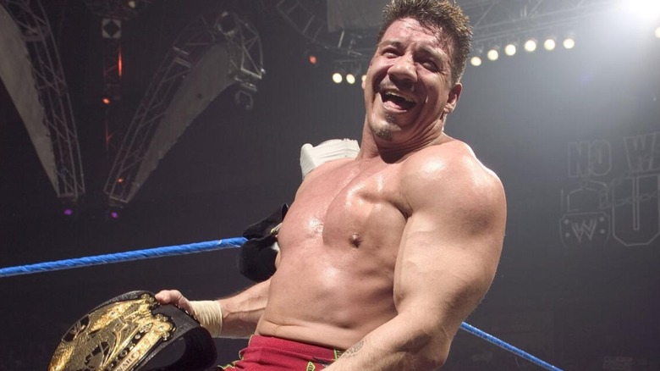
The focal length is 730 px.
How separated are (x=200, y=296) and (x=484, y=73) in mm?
3328

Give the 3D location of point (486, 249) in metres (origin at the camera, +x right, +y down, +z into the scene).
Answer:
(0.25, 0.10, 1.17)

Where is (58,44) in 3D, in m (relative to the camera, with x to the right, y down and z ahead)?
(-2.52, -1.31, 6.79)

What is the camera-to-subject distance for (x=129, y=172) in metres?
6.92

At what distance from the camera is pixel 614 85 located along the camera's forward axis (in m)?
5.71

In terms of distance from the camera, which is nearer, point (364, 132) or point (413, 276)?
point (413, 276)

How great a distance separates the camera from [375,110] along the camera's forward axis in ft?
4.65

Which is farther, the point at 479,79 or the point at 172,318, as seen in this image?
the point at 479,79

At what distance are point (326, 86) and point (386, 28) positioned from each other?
498cm

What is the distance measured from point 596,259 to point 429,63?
15.8 ft

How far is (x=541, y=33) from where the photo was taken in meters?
5.15

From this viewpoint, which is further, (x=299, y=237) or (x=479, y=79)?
(x=479, y=79)

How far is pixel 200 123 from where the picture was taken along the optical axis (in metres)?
7.00

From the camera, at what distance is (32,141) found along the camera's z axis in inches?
273

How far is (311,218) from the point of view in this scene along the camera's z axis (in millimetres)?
1382

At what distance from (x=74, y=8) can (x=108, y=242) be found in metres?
2.27

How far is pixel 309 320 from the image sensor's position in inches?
48.8

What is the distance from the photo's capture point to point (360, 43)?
571cm

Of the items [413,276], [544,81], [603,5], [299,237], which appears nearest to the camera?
[413,276]

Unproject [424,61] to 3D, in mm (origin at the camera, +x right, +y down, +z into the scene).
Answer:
(178, -234, 1378)

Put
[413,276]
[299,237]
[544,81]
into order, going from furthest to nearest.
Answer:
[544,81]
[299,237]
[413,276]

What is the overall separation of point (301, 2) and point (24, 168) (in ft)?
11.0

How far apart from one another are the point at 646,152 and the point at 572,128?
1.92 feet
